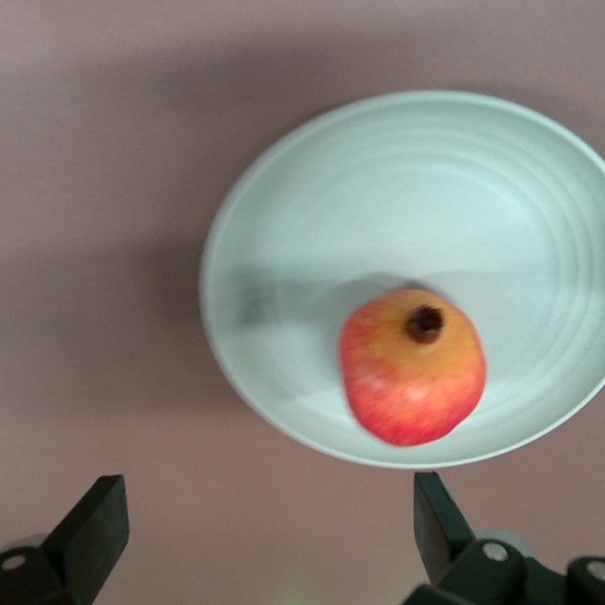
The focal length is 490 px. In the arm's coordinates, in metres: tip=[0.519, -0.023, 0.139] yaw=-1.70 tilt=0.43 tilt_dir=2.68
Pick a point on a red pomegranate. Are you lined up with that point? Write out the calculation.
Red pomegranate: at (412, 367)
Going straight down, the gripper lands at: (315, 295)
Error right in the image ~ 0.053 m
Error up in the image ~ -0.008 m
Image right, in the arm's axes = (cos(yaw), sin(yaw)) = (cos(-1.70), sin(-1.70)) = (-0.129, -0.992)
Image up, in the arm's axes = (-sin(yaw), cos(yaw)) = (0.992, -0.129)
Move = error right * image right + error up * image up = 0.053 * (-0.129, -0.992) + (-0.008) * (0.992, -0.129) = (-0.015, -0.052) m
New position = tip + move = (0.519, -0.023) + (-0.015, -0.052) = (0.504, -0.075) m
Distance to move = sqrt((-0.015)**2 + (-0.052)**2) = 0.054 m
Lined up (within 0.02 m)? 0.054 >= 0.02, so no
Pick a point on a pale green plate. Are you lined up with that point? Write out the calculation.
Pale green plate: at (426, 190)
Going straight down, the gripper lands at: (315, 295)
Error right in the image ~ 0.055 m
Error up in the image ~ 0.061 m
Image right, in the arm's axes = (cos(yaw), sin(yaw)) = (cos(-1.70), sin(-1.70)) = (-0.129, -0.992)
Image up, in the arm's axes = (-sin(yaw), cos(yaw)) = (0.992, -0.129)
Move = error right * image right + error up * image up = 0.055 * (-0.129, -0.992) + 0.061 * (0.992, -0.129) = (0.053, -0.062) m
New position = tip + move = (0.519, -0.023) + (0.053, -0.062) = (0.572, -0.085) m
Distance to move = sqrt(0.053**2 + (-0.062)**2) = 0.082 m
Lined up (within 0.02 m)? 0.082 >= 0.02, so no
